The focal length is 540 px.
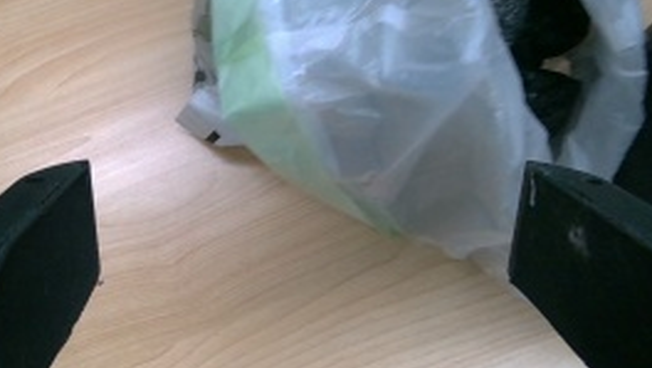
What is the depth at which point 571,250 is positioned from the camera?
90 millimetres

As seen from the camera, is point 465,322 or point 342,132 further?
point 465,322

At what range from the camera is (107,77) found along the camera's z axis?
1.211 feet

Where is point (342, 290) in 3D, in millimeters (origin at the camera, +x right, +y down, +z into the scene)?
(9, 68, 352)

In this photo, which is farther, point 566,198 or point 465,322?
point 465,322

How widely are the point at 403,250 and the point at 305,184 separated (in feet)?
0.416

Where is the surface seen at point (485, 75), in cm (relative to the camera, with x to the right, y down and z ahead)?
(5.1, -3.6, 18.3)

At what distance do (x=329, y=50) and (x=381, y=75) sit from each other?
0.023 meters

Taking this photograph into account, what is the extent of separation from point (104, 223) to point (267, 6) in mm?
217

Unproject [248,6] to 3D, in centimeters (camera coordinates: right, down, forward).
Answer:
(-3.0, -6.8, 20.0)

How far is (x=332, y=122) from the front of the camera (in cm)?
20.9

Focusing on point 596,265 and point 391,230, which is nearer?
point 596,265

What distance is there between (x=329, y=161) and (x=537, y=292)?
0.450 feet

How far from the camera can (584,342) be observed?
0.290 feet

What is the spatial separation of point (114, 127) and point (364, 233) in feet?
0.615

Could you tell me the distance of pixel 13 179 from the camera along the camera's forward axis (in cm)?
34.8

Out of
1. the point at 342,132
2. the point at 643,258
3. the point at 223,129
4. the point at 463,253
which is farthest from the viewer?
the point at 223,129

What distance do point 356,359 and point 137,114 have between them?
0.220 metres

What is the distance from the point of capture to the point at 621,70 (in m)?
0.215

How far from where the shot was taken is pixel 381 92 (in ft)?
0.615

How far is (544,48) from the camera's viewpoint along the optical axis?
24.0 cm

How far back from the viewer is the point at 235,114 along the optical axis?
19.9cm

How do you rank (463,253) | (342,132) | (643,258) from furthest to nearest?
1. (463,253)
2. (342,132)
3. (643,258)
